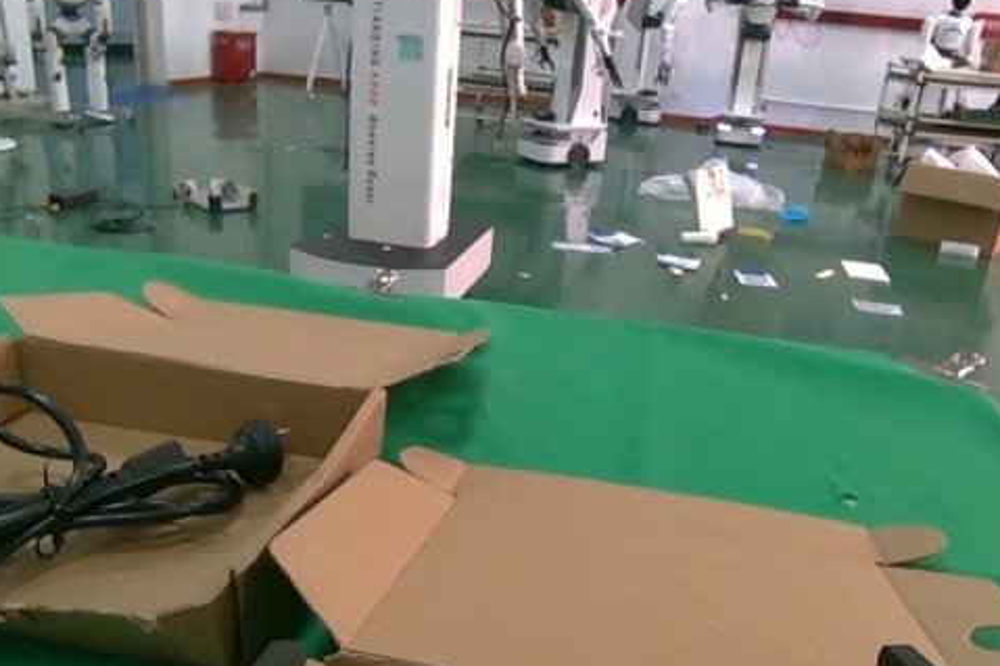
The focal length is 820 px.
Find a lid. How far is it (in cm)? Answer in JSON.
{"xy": [289, 345], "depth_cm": 58.5}
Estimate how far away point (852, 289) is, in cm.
355.0
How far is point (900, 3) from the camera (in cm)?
617.6
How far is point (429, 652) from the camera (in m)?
0.301
